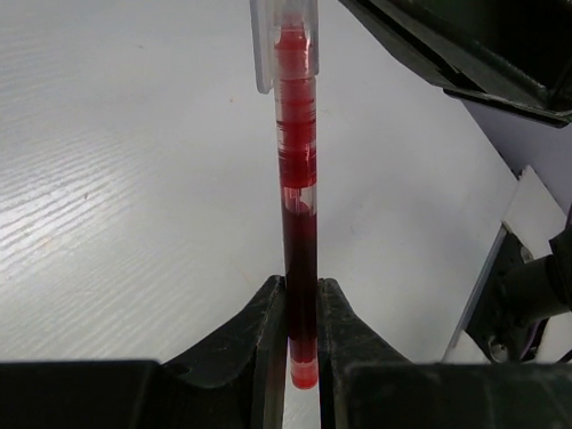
Q1. Please identify which of the point at <59, 339> and the point at <51, 7> is nearest the camera.
A1. the point at <59, 339>

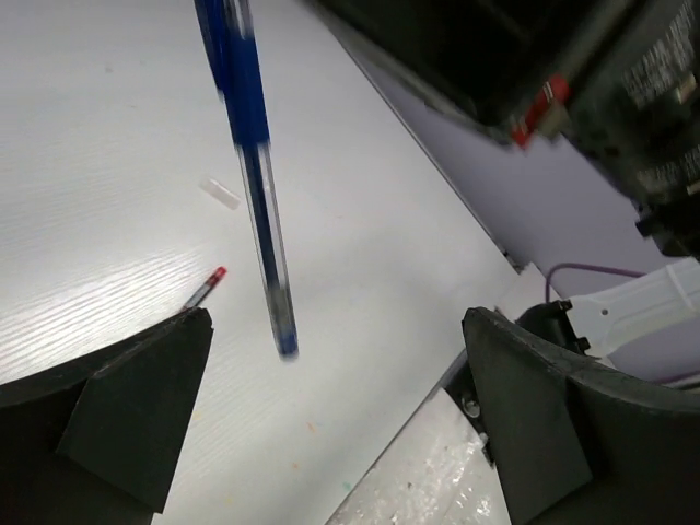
Q2. Please identify which of the point at <568, 32> and the point at <53, 23> is nearest the camera.
A2. the point at <568, 32>

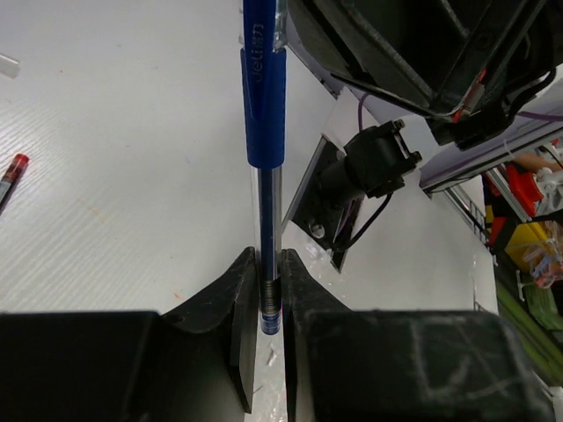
Q3. Please identify which of the point at <356, 174> and the point at <201, 299> is nearest the camera.
A3. the point at <201, 299>

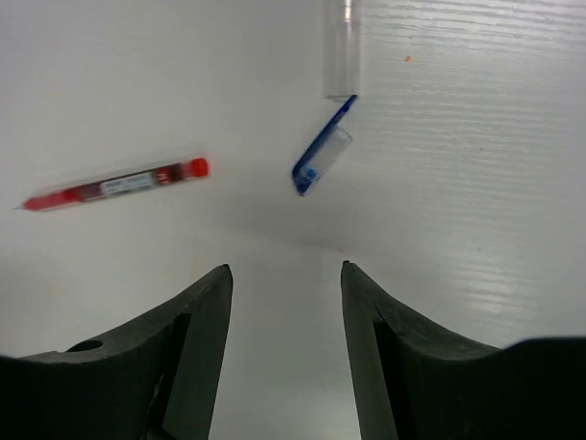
Q4. Please identify which of the point at <562, 151> and the point at <237, 287> is nearest the camera.
A4. the point at <562, 151>

